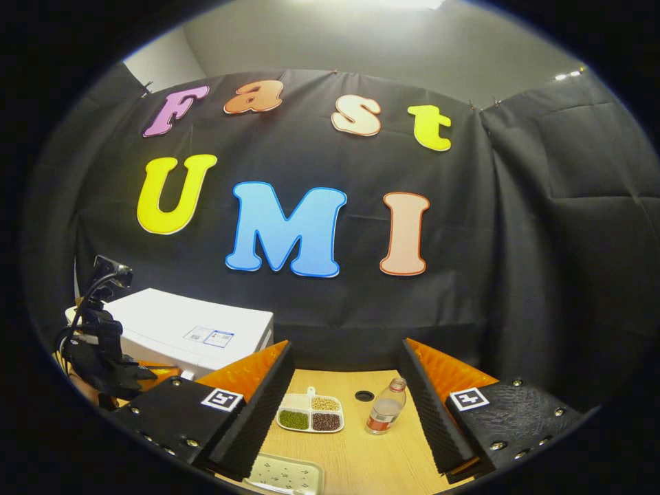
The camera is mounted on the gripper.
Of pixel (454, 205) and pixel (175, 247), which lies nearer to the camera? Of pixel (454, 205) and pixel (175, 247), the one in front from the camera's view is pixel (175, 247).
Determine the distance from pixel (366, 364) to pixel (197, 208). Pixel (366, 364) and pixel (197, 208) sit about 76.5 centimetres from each other.
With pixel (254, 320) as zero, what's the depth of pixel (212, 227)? Taking pixel (254, 320) as the reference, pixel (212, 227) is farther away by 13.3 centimetres.
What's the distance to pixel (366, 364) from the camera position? Pixel (366, 364) lies at roughly 60.7 centimetres from the camera.
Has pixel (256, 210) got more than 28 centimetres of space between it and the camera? yes
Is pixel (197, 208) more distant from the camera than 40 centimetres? yes
